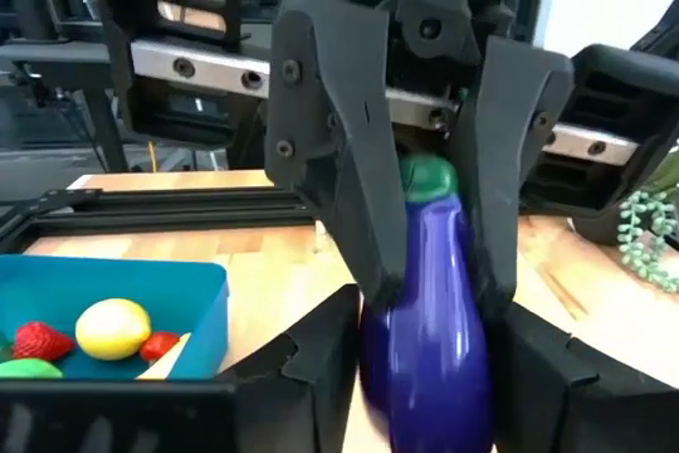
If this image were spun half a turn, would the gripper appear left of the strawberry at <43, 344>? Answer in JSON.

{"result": "yes"}

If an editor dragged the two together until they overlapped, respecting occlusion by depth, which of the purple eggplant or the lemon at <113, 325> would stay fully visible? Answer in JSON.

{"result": "the purple eggplant"}

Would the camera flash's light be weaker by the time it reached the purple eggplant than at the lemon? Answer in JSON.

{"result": "no"}

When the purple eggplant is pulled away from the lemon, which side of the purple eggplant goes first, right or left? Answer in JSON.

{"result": "right"}

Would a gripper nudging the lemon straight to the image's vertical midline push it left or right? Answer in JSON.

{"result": "right"}

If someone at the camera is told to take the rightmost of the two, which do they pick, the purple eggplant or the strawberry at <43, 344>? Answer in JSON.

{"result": "the purple eggplant"}

